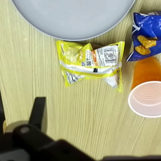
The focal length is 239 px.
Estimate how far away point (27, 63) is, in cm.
60.6
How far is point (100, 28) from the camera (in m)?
0.51
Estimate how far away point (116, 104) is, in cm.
62.2
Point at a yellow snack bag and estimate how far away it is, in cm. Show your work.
Position in the image: (92, 62)
Edge pixels: (60, 65), (121, 66)
Size in pixels = √((121 - 60)² + (66 - 65)²) = 61 px
Actual size ≈ 13.7 cm
Depth = focal length × actual size / size in pixels = 239 × 13.7 / 61 = 53.7 cm
